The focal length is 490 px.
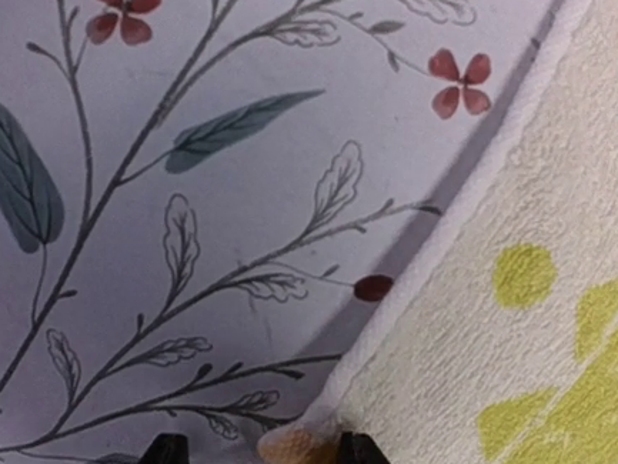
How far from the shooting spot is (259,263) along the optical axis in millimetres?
89

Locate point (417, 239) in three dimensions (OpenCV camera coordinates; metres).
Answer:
(0.021, 0.001, 0.092)

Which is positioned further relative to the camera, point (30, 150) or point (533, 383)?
point (533, 383)

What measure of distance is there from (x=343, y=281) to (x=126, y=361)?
0.046 m

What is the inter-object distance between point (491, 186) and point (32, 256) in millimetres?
90

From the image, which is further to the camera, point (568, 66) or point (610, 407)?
point (610, 407)

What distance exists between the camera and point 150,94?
7.8 centimetres

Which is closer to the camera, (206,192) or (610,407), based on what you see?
(206,192)

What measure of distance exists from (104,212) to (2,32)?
0.039 metres

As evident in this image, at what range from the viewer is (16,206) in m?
0.079

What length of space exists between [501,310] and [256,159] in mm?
60

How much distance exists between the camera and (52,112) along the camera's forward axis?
0.076m

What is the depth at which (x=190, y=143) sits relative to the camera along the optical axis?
8.1cm

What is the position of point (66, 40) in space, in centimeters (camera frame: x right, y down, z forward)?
(-4.2, -3.4, 7.3)

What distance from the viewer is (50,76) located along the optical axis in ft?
0.244

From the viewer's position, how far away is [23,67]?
0.073 metres

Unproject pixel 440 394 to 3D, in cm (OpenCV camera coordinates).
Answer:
(2.9, 3.6, 10.1)

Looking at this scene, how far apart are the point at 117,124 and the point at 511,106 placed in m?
0.074

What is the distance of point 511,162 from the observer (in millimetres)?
90

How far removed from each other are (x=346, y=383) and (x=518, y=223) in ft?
0.158

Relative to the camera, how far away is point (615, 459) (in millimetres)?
118
